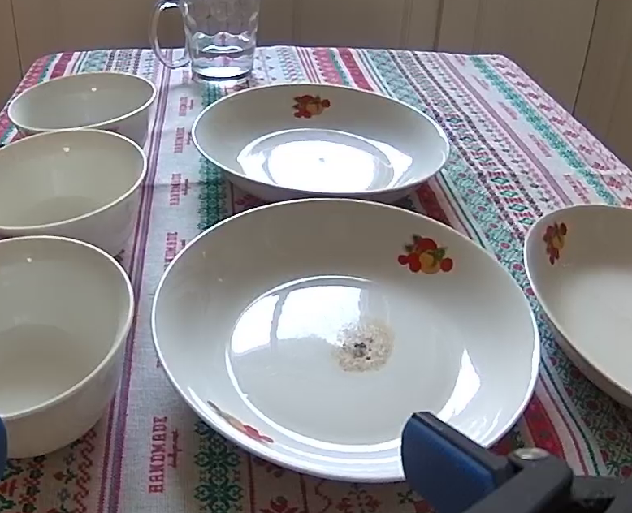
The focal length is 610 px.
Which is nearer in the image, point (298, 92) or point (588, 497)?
point (588, 497)

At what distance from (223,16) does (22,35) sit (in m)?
0.724

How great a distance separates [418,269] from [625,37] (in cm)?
106.8

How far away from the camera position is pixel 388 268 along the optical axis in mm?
341

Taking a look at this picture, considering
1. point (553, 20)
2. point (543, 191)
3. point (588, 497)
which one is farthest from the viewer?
point (553, 20)

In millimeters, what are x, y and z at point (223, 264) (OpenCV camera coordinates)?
(-48, 4, 313)

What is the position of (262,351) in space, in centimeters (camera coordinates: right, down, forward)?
(-2.5, 4.5, 28.7)

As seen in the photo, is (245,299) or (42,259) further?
(245,299)

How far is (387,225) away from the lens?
346 millimetres

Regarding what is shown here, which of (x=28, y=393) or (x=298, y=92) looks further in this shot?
(x=298, y=92)

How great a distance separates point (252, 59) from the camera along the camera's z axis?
57.0 cm

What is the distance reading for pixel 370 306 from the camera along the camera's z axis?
321 millimetres

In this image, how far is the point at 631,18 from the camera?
3.464 ft

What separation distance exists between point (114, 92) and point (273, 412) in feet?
0.998

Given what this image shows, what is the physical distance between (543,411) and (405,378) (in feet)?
0.235

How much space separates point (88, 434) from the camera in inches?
9.63

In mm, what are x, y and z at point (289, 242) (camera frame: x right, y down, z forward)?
(-15, -8, 336)

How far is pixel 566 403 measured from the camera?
0.282 m

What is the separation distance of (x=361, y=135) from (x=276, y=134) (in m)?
0.068

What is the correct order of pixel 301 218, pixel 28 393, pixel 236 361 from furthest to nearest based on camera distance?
pixel 301 218, pixel 236 361, pixel 28 393

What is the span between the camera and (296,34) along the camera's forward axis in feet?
3.702

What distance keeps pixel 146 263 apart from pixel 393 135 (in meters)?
0.224

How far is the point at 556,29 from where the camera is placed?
1186 mm
